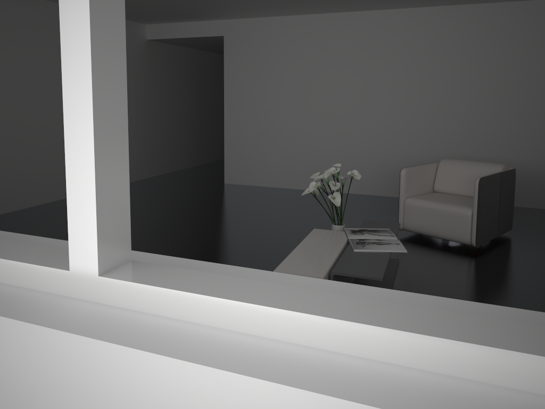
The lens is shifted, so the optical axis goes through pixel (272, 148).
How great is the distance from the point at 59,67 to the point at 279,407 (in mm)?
5733

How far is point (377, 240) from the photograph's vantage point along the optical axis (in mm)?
3285

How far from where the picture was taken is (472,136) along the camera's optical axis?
5.95m

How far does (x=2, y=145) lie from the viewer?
17.3 feet

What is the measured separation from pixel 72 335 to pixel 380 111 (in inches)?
213

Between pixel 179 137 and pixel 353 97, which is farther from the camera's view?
pixel 179 137

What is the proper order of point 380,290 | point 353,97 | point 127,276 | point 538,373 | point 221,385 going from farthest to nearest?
point 353,97, point 221,385, point 380,290, point 127,276, point 538,373

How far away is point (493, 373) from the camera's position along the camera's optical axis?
0.73 meters

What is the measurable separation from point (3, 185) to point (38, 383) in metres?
4.40

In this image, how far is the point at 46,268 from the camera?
106 centimetres

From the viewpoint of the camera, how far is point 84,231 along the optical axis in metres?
1.01

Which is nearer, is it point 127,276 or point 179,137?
point 127,276

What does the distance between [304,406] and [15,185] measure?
17.2 feet

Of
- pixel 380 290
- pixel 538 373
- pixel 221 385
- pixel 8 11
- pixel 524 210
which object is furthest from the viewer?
pixel 524 210

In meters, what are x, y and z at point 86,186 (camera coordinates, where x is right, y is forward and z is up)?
(-0.39, 0.99, -0.08)

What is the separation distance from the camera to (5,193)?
533cm

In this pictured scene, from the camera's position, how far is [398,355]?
2.56 feet

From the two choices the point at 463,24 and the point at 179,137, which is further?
the point at 179,137

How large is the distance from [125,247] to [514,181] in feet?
14.4

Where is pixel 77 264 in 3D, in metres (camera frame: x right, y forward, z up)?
(-0.42, 1.02, -0.25)

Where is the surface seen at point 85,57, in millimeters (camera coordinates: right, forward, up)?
(-384, 963, 186)

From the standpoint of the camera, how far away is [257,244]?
4.25 meters

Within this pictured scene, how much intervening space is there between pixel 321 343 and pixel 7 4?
5722 mm
